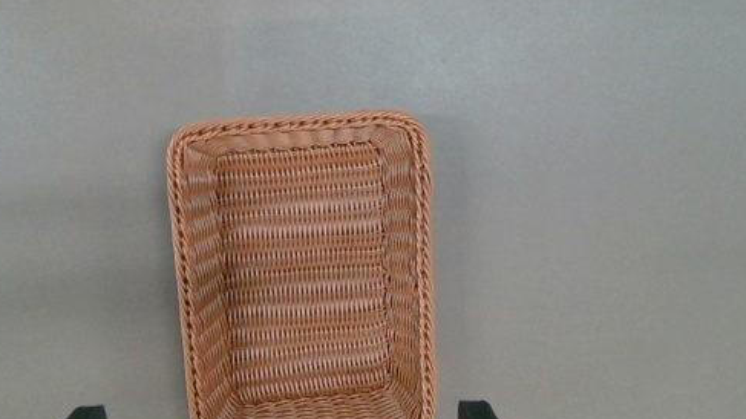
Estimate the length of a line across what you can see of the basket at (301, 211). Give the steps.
Actual size ~ 24.2 cm
Edges: (180, 293), (431, 279)
Apparent size = sqrt((431 - 180)**2 + (293 - 279)**2) = 251 px
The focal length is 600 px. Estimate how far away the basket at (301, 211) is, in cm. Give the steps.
Distance from the camera = focal length * actual size / apparent size = 600 * 24.2 / 251 = 57.8 cm
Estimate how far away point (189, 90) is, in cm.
59.9
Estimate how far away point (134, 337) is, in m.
0.635
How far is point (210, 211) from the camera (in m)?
0.603
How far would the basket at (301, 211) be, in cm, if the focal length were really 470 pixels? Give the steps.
Distance from the camera = focal length * actual size / apparent size = 470 * 24.2 / 251 = 45.3 cm
